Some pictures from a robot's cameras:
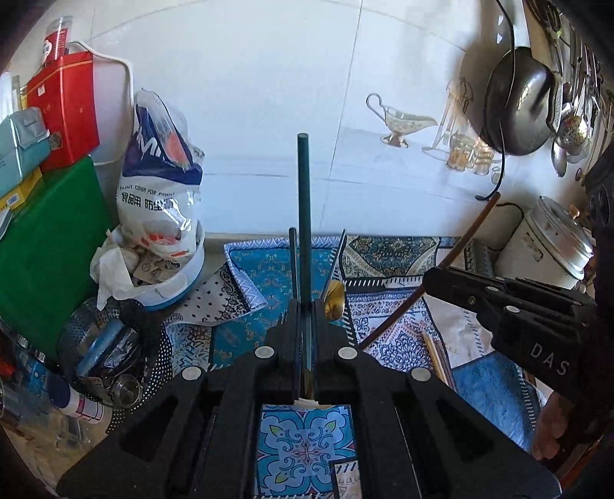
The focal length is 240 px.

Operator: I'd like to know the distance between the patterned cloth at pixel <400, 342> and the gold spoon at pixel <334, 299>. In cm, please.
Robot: 20.5 cm
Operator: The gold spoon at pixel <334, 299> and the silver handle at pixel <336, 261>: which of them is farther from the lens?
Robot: The silver handle
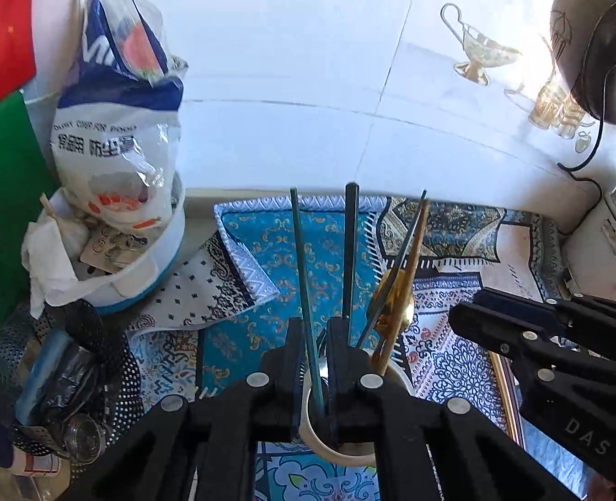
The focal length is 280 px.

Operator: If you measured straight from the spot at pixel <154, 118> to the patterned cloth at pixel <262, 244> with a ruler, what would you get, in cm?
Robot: 22.5 cm
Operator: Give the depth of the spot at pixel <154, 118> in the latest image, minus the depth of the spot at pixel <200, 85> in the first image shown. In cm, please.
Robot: -7.9 cm
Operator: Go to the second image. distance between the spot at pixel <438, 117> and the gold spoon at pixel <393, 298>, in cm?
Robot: 24.1 cm
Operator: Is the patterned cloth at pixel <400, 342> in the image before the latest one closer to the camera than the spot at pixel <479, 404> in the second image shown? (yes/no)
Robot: No
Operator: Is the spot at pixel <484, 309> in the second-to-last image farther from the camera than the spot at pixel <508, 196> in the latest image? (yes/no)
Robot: No
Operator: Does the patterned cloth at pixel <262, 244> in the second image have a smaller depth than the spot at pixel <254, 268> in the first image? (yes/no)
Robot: Yes
